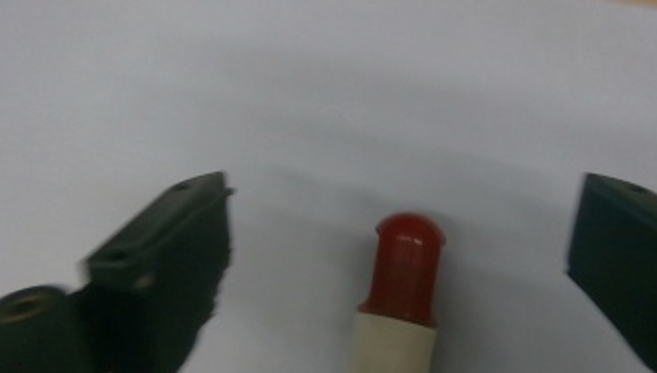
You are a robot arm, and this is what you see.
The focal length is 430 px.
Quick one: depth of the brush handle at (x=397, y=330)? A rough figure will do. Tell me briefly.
Its depth is about 11 centimeters.

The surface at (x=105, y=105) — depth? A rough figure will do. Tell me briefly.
I'd say 17 centimeters.

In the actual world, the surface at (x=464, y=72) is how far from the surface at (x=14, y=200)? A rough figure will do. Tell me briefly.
The distance is about 17 centimeters.

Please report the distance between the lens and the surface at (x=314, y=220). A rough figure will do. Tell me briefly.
Looks like 15 centimeters.

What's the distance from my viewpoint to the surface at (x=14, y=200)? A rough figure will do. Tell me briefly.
Roughly 16 centimeters from the viewpoint.

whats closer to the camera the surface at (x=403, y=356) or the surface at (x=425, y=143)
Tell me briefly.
the surface at (x=403, y=356)

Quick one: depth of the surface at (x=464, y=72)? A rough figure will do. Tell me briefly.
I'd estimate 16 centimeters.

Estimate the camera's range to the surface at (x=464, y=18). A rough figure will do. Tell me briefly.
Around 17 centimeters.

